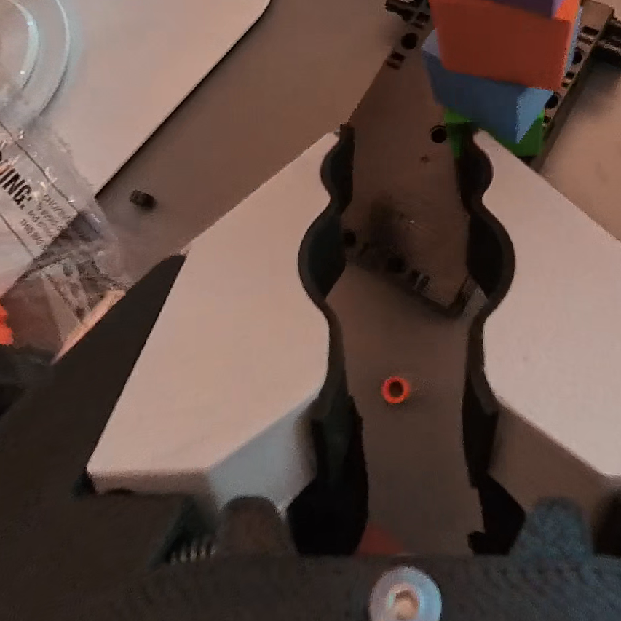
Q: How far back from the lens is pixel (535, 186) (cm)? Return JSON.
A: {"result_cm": 10}
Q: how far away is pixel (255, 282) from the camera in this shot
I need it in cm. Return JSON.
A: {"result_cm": 9}
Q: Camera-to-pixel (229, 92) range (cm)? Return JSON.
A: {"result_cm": 22}
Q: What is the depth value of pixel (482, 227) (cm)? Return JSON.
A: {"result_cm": 10}
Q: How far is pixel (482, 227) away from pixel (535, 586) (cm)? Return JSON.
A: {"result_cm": 6}
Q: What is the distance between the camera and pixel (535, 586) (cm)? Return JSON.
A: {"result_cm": 5}
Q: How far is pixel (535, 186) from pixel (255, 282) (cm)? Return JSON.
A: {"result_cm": 5}
